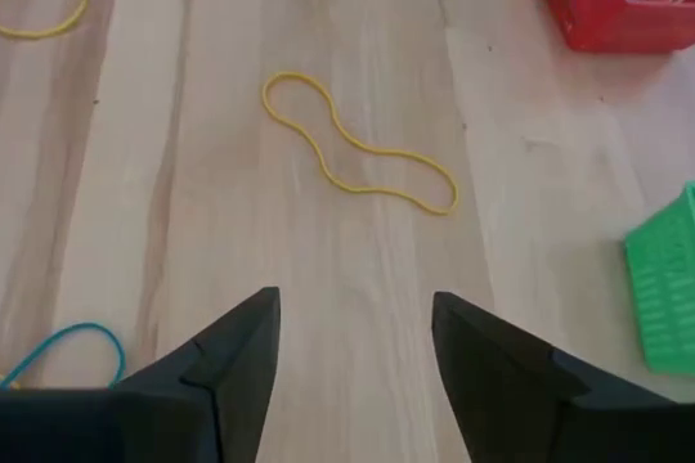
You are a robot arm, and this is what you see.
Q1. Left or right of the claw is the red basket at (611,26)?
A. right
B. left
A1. A.

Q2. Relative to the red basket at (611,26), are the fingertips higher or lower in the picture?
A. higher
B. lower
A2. B.

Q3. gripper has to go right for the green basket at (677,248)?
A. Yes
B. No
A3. A.

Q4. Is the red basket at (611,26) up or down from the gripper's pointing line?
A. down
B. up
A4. B.

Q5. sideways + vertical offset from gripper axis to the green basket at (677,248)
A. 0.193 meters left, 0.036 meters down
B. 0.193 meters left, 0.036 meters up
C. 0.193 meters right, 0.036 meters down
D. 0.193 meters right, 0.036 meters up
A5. C.

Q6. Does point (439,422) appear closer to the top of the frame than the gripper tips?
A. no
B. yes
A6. A.

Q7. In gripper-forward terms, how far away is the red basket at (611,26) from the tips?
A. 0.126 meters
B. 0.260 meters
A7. B.

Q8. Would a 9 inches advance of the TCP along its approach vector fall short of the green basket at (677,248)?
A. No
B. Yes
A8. A.

